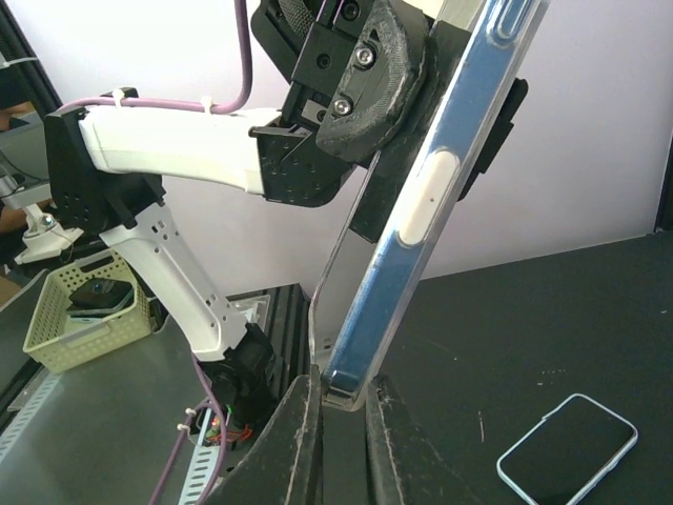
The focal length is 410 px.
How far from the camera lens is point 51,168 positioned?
379mm

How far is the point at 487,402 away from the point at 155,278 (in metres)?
0.44

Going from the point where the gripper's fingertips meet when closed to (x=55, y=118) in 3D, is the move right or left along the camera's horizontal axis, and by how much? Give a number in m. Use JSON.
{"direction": "left", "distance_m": 0.237}

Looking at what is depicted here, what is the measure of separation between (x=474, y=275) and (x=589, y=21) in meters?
0.43

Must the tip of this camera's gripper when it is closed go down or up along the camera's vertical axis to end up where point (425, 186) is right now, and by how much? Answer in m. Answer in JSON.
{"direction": "up", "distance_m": 0.046}

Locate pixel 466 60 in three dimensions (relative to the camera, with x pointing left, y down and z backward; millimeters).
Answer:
(-24, -35, -74)

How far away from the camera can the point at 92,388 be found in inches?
29.13

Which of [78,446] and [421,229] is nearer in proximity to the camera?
[421,229]

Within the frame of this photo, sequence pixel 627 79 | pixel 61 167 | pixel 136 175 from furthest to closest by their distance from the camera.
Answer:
pixel 627 79 → pixel 136 175 → pixel 61 167

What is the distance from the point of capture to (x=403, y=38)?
0.13 meters

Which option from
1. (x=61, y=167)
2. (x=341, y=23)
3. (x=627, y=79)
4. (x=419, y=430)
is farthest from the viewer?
(x=627, y=79)

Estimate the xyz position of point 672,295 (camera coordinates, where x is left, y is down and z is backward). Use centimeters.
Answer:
(-51.0, 6.2, -61.0)

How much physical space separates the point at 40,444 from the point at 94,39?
0.65 m

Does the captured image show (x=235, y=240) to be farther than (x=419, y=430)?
Yes

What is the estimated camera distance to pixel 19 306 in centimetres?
88.0

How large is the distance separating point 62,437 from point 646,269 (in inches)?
38.80

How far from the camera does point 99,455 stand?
608 mm

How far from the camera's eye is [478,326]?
649mm

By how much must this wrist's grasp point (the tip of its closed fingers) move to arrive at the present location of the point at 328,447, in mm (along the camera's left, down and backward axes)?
(8, 219, -438)

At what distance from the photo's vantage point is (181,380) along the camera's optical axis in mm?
702

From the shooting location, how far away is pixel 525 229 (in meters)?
0.79

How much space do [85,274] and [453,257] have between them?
33.92 inches

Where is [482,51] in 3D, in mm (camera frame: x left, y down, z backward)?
(-27, -36, -73)

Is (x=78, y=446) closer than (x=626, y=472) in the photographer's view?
No

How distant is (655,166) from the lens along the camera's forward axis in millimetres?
727

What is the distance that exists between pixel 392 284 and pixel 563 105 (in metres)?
0.74

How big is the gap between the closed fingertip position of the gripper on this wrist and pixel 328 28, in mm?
154
